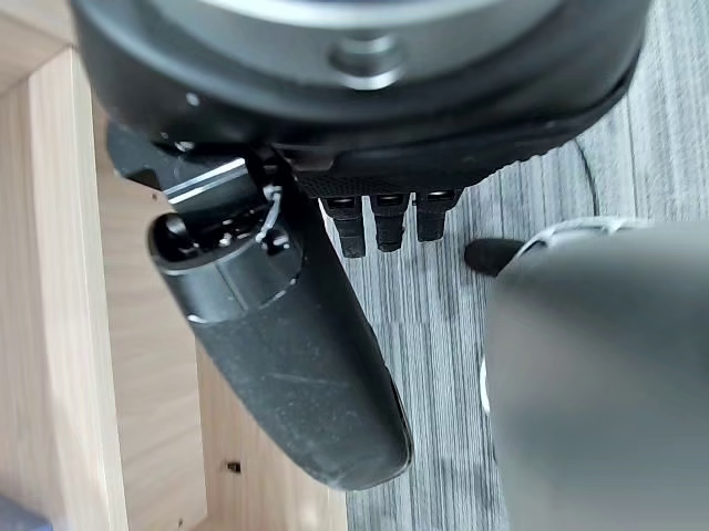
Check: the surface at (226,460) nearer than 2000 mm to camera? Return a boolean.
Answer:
true
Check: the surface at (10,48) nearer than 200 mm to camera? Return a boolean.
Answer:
false
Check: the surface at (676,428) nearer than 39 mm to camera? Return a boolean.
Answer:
false
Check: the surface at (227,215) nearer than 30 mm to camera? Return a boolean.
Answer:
false
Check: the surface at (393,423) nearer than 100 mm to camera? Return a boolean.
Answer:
true
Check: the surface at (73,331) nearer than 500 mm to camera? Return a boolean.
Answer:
true
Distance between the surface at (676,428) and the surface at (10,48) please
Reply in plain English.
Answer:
Looks like 458 mm.
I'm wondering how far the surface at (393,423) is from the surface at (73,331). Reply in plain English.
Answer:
It comes to 357 mm.
